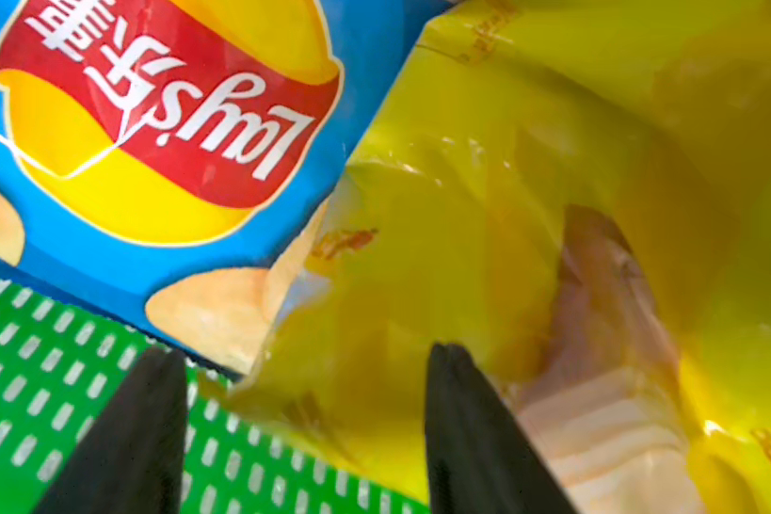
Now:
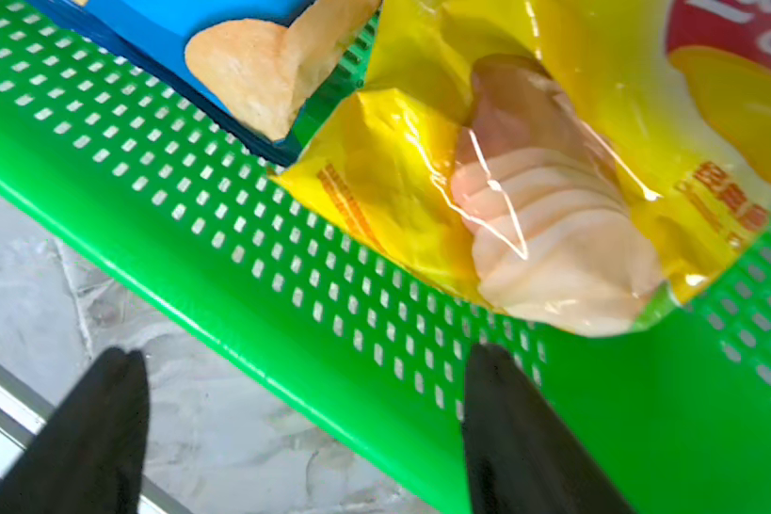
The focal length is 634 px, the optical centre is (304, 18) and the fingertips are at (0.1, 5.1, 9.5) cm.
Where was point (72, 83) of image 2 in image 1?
[14, 351]
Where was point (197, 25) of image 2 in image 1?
[156, 283]
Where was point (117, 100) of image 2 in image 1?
[68, 361]
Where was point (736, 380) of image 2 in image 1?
out of view
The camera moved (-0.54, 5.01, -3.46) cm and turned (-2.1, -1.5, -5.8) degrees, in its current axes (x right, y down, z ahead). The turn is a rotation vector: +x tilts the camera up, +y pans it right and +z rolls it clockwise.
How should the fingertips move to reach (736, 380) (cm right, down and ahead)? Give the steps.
Same point in image 1: out of view, so can't triangulate
Estimated depth ≈ 20.8 cm
Right of the camera ≈ 14.2 cm
Down from the camera ≈ 11.1 cm
From the fingertips = (right, down, depth) - fingertips = (14.2, 11.1, 20.8) - (0.1, 5.1, 9.5) = (14.1, 6.0, 11.3) cm
Between the fingers? no
